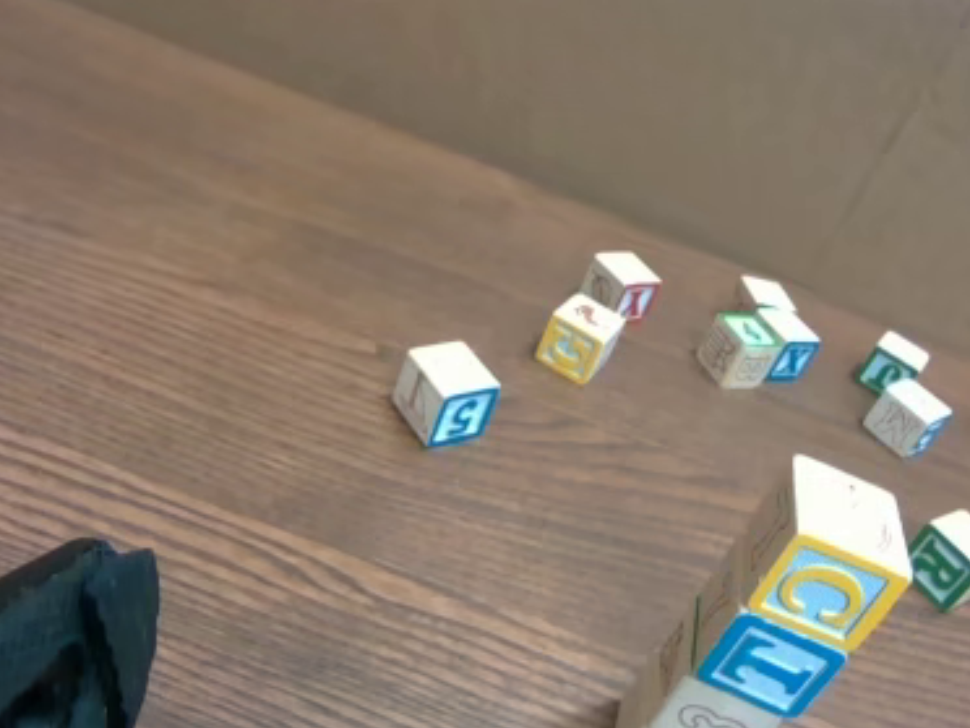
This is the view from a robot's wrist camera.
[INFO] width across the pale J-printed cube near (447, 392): 5 centimetres.
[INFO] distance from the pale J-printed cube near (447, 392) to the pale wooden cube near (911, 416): 28 centimetres.
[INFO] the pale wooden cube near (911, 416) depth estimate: 47 centimetres.
